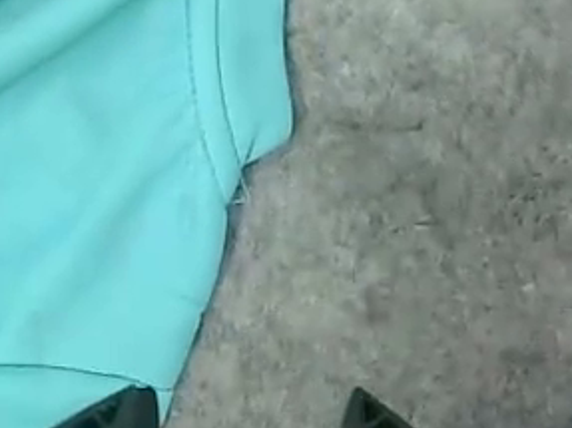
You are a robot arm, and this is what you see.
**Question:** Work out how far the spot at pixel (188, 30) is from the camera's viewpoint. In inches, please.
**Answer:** ~9.3 in

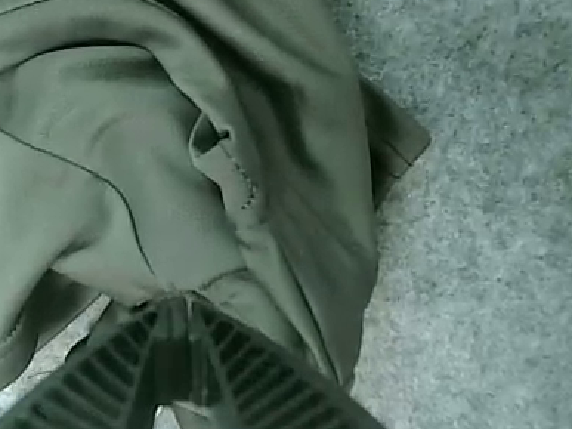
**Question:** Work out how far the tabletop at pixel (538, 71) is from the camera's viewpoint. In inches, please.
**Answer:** ~9.1 in

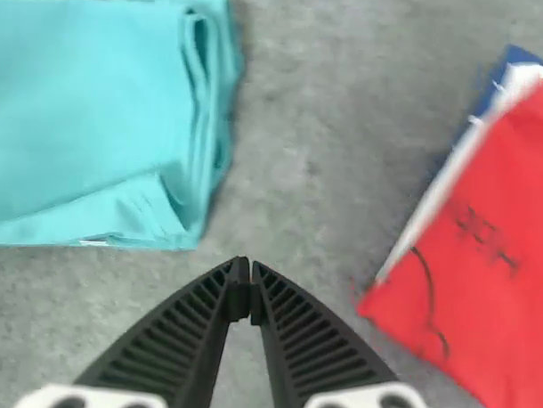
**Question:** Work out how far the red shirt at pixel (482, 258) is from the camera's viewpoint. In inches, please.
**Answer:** ~8.5 in

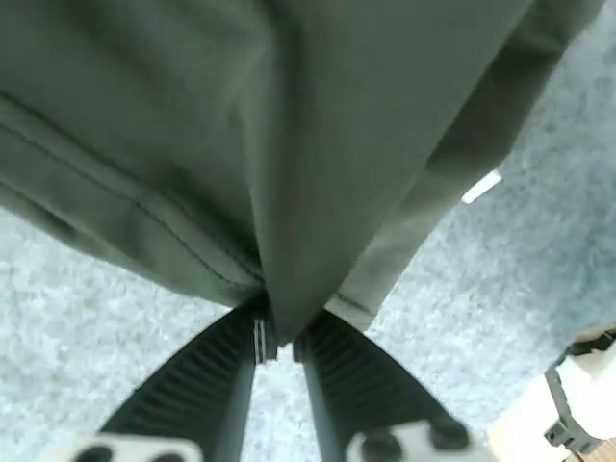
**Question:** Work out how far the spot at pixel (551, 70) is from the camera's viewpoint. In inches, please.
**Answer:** ~5.4 in

